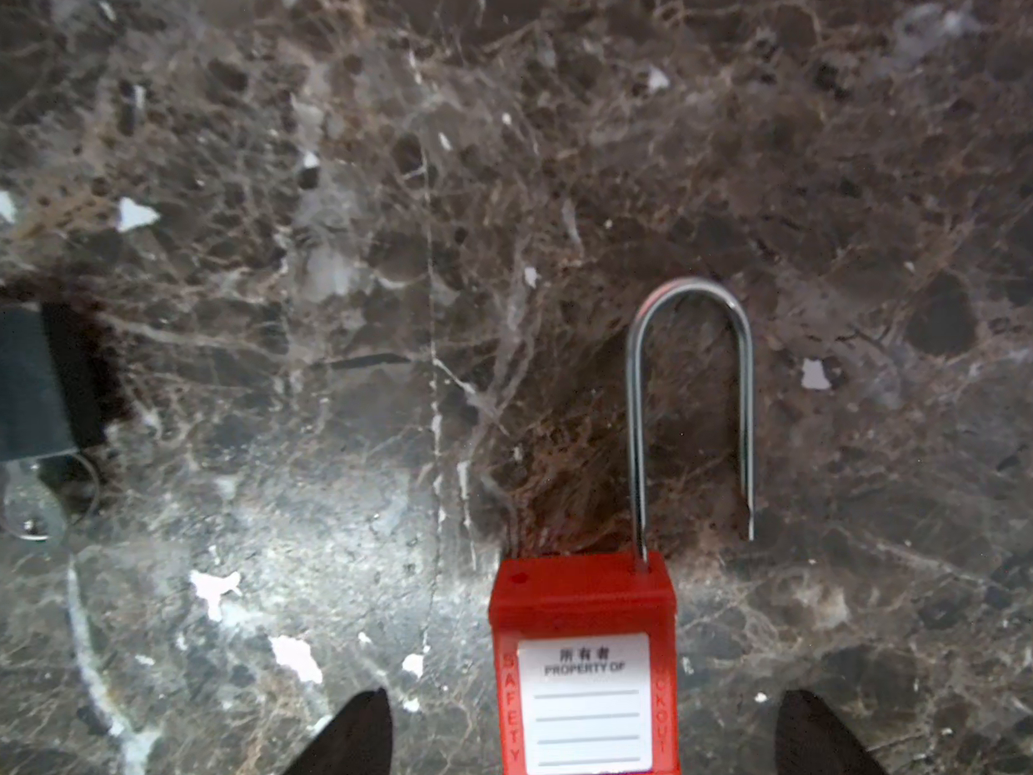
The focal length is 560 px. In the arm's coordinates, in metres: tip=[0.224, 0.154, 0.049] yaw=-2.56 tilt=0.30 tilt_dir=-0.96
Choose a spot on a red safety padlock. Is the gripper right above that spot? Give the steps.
Red safety padlock: pixel (586, 679)
Where the gripper would land: (574, 642)
Offset right in the image ≈ 0.003 m
Offset up in the image ≈ -0.009 m
Image right, in the arm's axes = (cos(yaw), sin(yaw)) = (cos(-2.56), sin(-2.56)) = (-0.836, -0.549)
Image up, in the arm's axes = (-sin(yaw), cos(yaw)) = (0.549, -0.836)
Move = offset right × image right + offset up × image up = 0.003 × (-0.836, -0.549) + (-0.009) × (0.549, -0.836) = (-0.007, 0.006) m
Target = tip + move = (0.224, 0.154) + (-0.007, 0.006) = (0.217, 0.160) m
Length of the move = √((-0.007)² + 0.006²) = 0.009 m
Lined up (within 0.02 m)? 0.009 < 0.02, so yes
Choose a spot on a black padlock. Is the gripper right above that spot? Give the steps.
Black padlock: pixel (3, 385)
Where the gripper would land: (574, 642)
Offset right in the image ≈ -0.111 m
Offset up in the image ≈ 0.049 m
Image right, in the arm's axes = (cos(yaw), sin(yaw)) = (cos(-2.56), sin(-2.56)) = (-0.836, -0.549)
Image up, in the arm's axes = (-sin(yaw), cos(yaw)) = (0.549, -0.836)
Move = offset right × image right + offset up × image up = -0.111 × (-0.836, -0.549) + 0.049 × (0.549, -0.836) = (0.120, 0.020) m
Target = tip + move = (0.224, 0.154) + (0.120, 0.020) = (0.344, 0.174) m
Length of the move = √(0.120² + 0.020²) = 0.122 m
Lined up (within 0.02 m)? 0.122 ≥ 0.02, so no
